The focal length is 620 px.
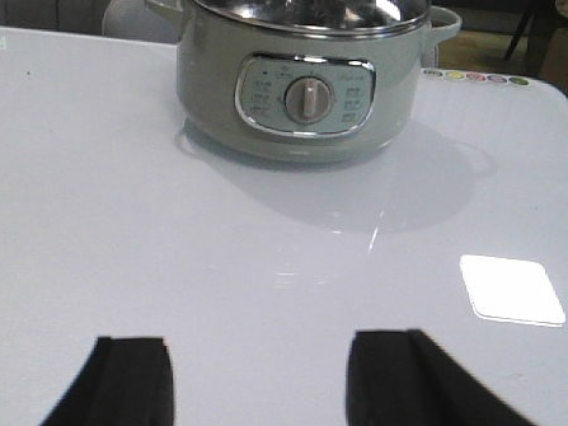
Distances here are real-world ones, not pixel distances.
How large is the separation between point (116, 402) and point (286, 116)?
46.3 centimetres

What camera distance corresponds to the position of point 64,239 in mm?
481

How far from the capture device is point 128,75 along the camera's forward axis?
732 mm

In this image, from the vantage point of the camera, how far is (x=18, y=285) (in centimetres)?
43.5

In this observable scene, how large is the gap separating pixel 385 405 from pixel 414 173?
0.545 metres

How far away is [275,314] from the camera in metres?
0.437

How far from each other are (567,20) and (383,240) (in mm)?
1329

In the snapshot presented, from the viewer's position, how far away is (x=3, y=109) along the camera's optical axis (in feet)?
2.078

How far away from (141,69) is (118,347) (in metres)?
0.692

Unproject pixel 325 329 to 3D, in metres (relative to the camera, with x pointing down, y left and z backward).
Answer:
(0.079, -0.028, -0.429)

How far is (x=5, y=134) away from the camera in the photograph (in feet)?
1.960

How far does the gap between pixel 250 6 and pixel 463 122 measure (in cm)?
30.2

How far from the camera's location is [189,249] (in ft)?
1.600

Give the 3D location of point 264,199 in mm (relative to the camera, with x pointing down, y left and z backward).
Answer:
(-12, 17, -557)

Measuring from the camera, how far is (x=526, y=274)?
0.508 m

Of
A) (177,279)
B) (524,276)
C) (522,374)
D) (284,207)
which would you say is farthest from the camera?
(284,207)

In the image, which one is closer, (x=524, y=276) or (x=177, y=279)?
(x=177, y=279)

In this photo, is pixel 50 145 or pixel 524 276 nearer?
pixel 524 276

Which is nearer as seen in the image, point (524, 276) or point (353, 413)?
point (353, 413)

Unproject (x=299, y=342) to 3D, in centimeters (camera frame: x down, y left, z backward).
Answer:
(8.6, -1.0, -41.8)

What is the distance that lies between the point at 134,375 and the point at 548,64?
1.708 metres

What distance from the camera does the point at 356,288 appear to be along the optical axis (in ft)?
1.531

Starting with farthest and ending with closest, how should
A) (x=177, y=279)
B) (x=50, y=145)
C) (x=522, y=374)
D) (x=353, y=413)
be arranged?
(x=50, y=145) → (x=177, y=279) → (x=522, y=374) → (x=353, y=413)
